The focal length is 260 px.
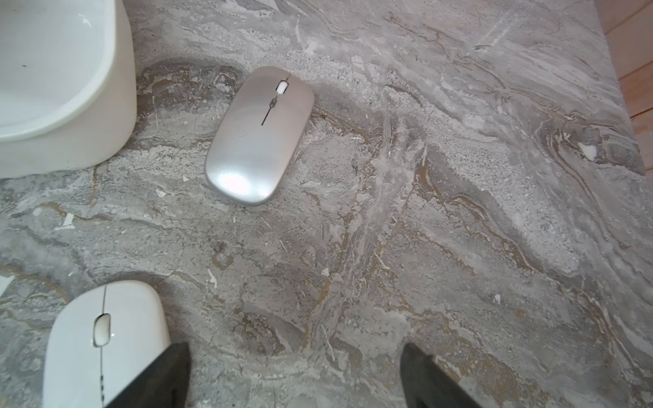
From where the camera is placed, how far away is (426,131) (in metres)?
0.260

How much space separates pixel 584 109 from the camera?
328 millimetres

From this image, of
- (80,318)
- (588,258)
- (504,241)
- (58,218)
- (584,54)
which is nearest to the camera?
(80,318)

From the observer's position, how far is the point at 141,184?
17.6 cm

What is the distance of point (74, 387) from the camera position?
0.116m

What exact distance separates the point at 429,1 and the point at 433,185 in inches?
8.18

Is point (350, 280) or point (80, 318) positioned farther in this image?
point (350, 280)

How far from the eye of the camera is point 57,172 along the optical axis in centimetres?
16.1

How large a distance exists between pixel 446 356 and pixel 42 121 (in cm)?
28.5

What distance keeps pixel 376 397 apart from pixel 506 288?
0.139 metres

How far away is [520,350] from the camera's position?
0.740 ft

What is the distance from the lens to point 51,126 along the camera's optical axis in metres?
0.113

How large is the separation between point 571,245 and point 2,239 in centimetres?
44.8

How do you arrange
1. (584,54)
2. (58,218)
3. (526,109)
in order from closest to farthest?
(58,218), (526,109), (584,54)

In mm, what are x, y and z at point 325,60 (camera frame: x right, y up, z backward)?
(-3, 127, -251)

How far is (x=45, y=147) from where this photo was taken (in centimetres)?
12.6

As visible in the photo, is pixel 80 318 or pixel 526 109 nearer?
pixel 80 318

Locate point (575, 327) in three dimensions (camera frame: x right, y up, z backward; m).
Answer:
(0.206, -0.097, -0.246)

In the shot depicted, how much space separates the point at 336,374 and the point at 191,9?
12.04 inches

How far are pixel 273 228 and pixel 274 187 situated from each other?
30mm

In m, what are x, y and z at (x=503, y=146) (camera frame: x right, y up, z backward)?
(0.170, 0.052, -0.281)

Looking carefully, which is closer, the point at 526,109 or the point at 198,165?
the point at 198,165

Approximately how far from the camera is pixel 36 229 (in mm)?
150
